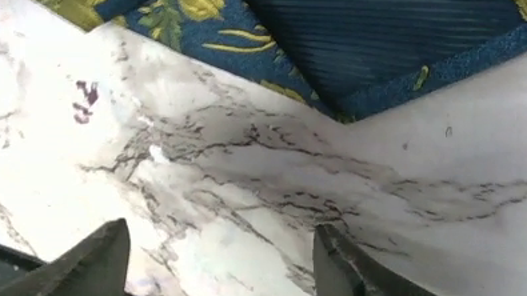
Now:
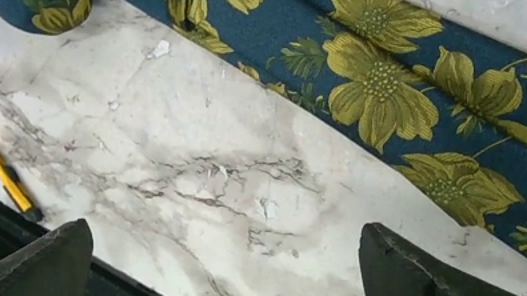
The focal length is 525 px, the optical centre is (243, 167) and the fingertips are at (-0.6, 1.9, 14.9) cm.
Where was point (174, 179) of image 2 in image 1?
out of view
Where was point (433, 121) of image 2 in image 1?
out of view
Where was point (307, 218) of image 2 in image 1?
[12, 88]
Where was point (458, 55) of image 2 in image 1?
out of view
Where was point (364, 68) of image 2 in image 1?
out of view
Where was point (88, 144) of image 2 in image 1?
out of view
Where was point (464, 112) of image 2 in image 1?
out of view
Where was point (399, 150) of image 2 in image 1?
out of view
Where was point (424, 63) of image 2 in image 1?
out of view
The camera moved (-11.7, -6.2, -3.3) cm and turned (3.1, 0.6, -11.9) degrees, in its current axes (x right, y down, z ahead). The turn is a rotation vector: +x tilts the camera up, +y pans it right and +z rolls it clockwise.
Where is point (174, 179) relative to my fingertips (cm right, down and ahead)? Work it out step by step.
In image 1: out of view, so can't triangulate
Depth by eye ≈ 28.9 cm
Right of the camera = (x − centre x) × depth ÷ focal length = (174 − 243) × 28.9 ÷ 525 = -3.8 cm
Down from the camera = (y − centre y) × depth ÷ focal length = (179 − 167) × 28.9 ÷ 525 = 0.7 cm
From the fingertips = (right, down, depth) − fingertips = (-3.8, 0.7, 28.9) − (-0.6, 1.9, 14.9) = (-3.2, -1.2, 14.0) cm
Between the fingers? no
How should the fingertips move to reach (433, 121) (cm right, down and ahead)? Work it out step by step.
In image 1: out of view, so can't triangulate
Depth by eye ≈ 17.9 cm
Right of the camera = (x − centre x) × depth ÷ focal length = (433 − 243) × 17.9 ÷ 525 = 6.5 cm
Down from the camera = (y − centre y) × depth ÷ focal length = (121 − 167) × 17.9 ÷ 525 = -1.6 cm
From the fingertips = (right, down, depth) − fingertips = (6.5, -1.6, 17.9) − (-0.6, 1.9, 14.9) = (7.1, -3.5, 3.0) cm
Between the fingers? no
